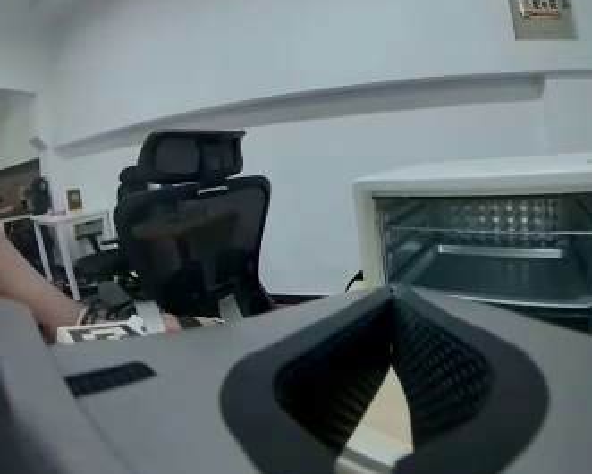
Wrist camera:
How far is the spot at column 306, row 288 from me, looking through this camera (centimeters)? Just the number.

207

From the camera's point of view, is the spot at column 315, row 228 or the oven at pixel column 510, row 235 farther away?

spot at column 315, row 228

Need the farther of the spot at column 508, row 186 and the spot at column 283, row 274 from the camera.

spot at column 283, row 274

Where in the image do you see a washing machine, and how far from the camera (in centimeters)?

washing machine not found

